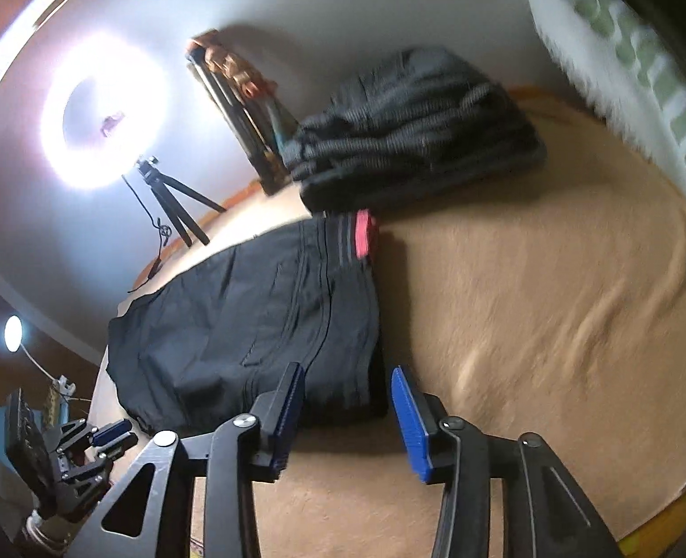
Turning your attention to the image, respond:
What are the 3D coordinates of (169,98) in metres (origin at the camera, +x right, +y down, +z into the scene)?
(-0.317, -0.342, 0.349)

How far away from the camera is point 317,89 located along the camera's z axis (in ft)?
1.319

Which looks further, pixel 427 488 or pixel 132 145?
pixel 132 145

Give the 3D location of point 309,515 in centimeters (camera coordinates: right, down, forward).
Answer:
(-2.1, 14.8, 12.5)

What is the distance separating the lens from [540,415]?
0.107 metres

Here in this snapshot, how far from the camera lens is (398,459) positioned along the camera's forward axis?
131 mm

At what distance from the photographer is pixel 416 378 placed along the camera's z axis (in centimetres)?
15.8

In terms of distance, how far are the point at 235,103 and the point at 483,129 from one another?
1.167ft

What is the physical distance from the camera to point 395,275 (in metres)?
0.212

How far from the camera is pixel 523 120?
172mm

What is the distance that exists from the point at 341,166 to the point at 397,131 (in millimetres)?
65

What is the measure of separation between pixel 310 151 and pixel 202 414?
0.270 m

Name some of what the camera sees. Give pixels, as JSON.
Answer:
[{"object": "bright ring light", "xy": [101, 114]}]

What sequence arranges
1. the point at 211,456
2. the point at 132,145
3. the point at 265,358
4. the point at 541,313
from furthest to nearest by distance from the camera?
1. the point at 132,145
2. the point at 265,358
3. the point at 541,313
4. the point at 211,456

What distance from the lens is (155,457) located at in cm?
5.1

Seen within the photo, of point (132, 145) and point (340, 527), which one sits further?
point (132, 145)

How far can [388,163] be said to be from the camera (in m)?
0.229

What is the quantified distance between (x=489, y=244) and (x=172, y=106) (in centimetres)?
55.1
